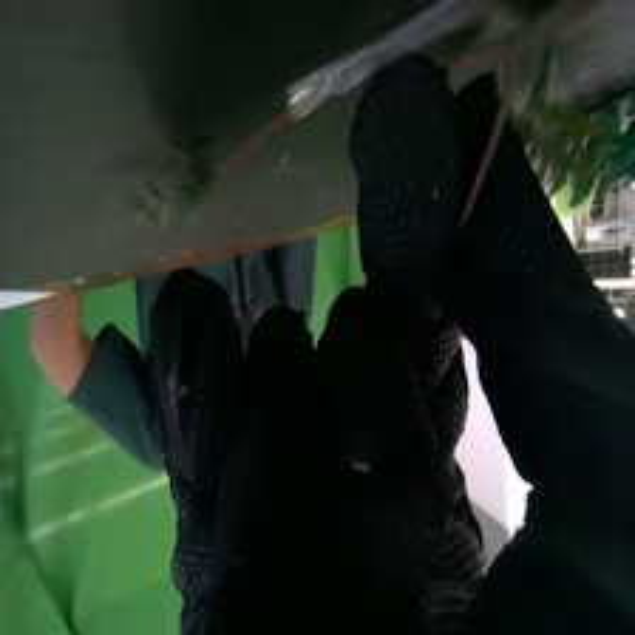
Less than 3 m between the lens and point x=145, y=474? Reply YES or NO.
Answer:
YES.
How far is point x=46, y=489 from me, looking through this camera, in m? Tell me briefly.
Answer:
Close to 1.121 m.
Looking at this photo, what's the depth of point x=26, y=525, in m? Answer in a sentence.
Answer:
I'd estimate 1.097 m.
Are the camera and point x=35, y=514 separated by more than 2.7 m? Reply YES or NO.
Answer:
NO.
